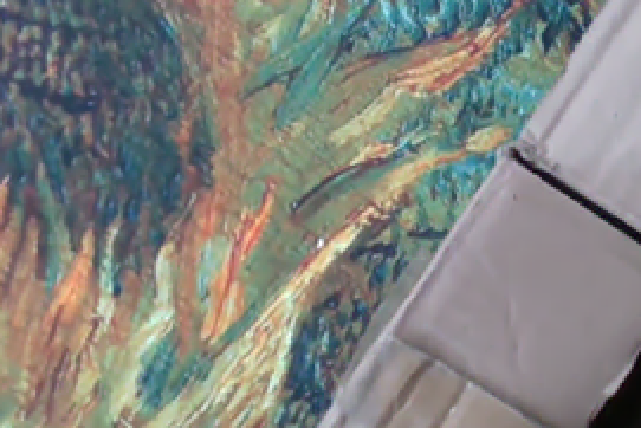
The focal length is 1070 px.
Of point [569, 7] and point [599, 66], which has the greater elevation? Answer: Point [599, 66]
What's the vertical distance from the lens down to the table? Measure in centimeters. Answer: 38.8 cm
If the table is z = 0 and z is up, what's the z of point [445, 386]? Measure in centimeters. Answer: 14.1 cm
